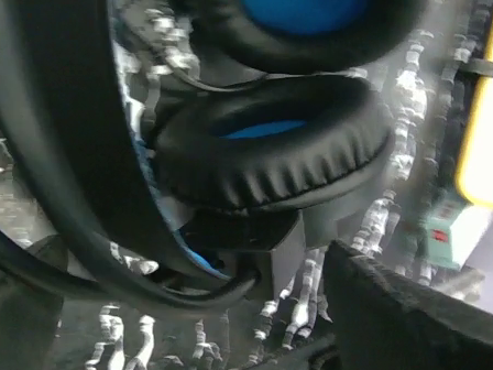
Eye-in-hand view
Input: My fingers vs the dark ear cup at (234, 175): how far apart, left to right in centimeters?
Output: 1.4 to the right
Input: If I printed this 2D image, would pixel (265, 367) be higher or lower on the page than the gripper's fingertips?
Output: lower
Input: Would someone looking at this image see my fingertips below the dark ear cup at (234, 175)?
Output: yes
